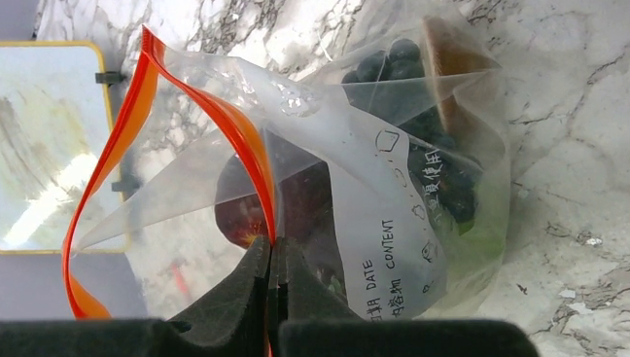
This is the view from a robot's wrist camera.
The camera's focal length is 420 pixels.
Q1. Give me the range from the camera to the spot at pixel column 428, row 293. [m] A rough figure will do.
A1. 0.17 m

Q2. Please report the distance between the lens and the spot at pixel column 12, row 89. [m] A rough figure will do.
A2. 0.53 m

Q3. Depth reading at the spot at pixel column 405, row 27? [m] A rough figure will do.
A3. 0.29 m

